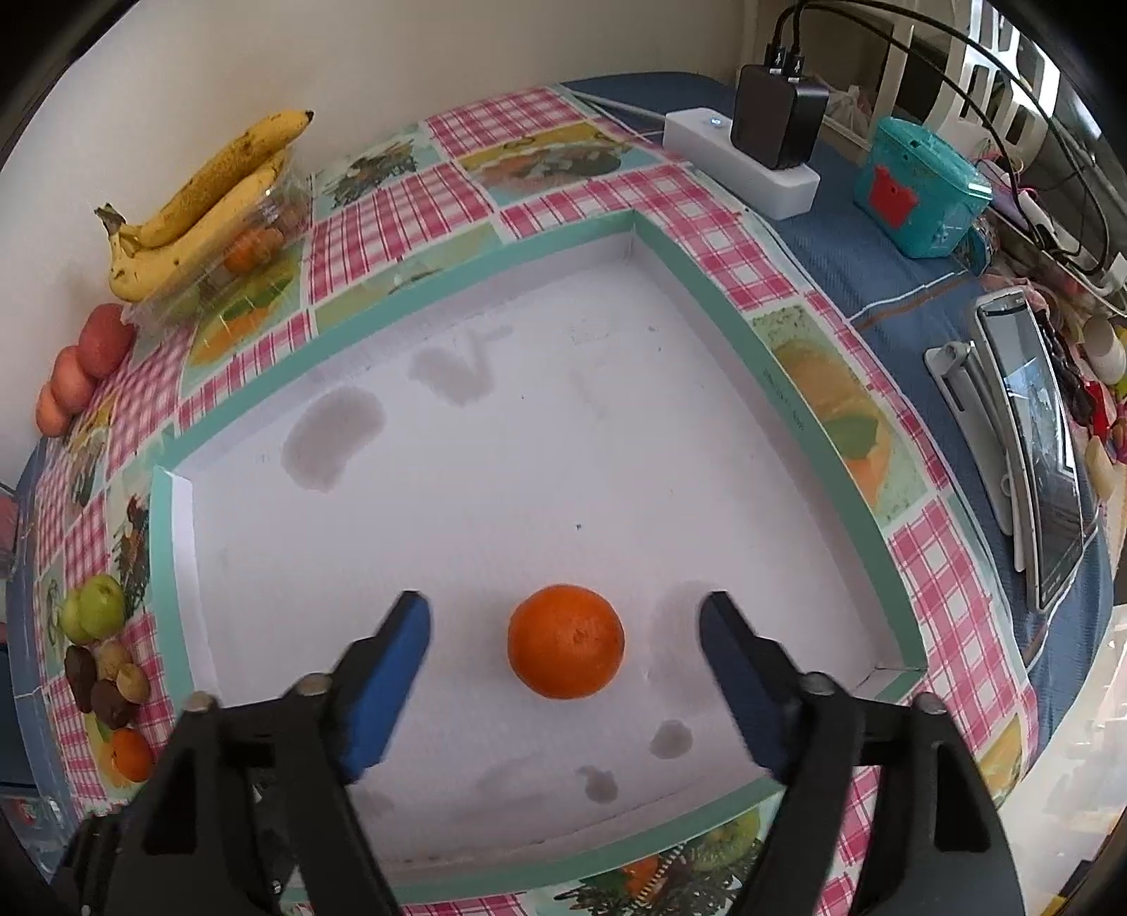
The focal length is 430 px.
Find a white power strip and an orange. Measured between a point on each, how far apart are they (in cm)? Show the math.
White power strip: at (698, 134), depth ≈ 20.4 cm
Orange: at (565, 631), depth ≈ 11.5 cm
Gap across the image ≈ 28.3 cm
Depth gap = 20.4 − 11.5 = 8.9 cm
Distance = √(gap across the image² + depth gap²) = √(28.3² + 8.9²) = 29.7 cm
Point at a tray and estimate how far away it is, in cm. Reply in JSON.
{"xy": [577, 411], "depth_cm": 16.8}
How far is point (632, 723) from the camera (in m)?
0.13
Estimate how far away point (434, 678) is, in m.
0.14
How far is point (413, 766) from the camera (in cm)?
13.0
